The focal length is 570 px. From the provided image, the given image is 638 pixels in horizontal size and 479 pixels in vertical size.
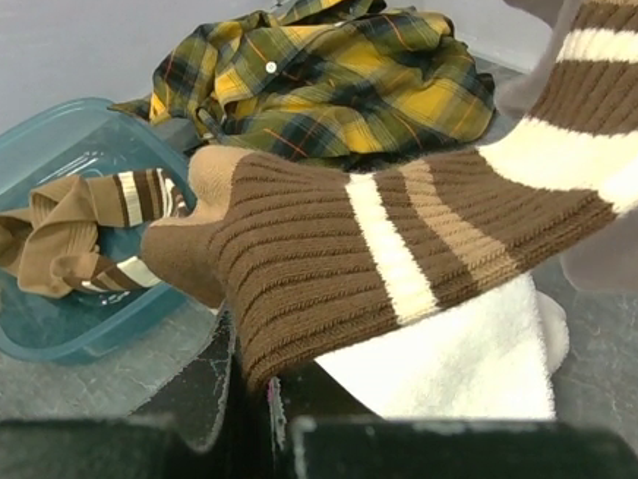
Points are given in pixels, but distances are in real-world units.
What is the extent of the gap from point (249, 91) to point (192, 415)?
633mm

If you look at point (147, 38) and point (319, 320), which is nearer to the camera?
point (319, 320)

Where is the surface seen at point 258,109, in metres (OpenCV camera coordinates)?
(-0.073, -0.155, 0.677)

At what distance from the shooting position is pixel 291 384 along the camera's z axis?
91mm

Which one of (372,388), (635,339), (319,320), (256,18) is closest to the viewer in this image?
(319,320)

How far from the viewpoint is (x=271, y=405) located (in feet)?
0.278

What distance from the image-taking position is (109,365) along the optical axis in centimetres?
54.5

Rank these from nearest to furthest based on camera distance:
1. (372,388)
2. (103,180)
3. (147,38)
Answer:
(372,388)
(103,180)
(147,38)

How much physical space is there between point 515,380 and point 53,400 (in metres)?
0.414

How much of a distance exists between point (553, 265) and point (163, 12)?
0.668 m

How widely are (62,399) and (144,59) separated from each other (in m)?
0.563

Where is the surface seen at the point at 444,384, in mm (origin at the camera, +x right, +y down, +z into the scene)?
(94, 110, 446)

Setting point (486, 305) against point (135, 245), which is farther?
point (135, 245)

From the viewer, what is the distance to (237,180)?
12.1cm

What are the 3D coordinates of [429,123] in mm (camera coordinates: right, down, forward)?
(123, -130, 655)

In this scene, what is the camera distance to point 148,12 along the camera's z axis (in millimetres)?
844

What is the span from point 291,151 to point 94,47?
0.408m

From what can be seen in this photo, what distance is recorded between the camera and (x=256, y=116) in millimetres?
642

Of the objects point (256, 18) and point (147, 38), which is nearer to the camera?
point (256, 18)

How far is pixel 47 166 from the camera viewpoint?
0.721 metres

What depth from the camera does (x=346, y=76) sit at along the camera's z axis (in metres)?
0.660

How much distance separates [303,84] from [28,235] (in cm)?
37.1

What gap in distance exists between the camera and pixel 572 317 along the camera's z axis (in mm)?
520
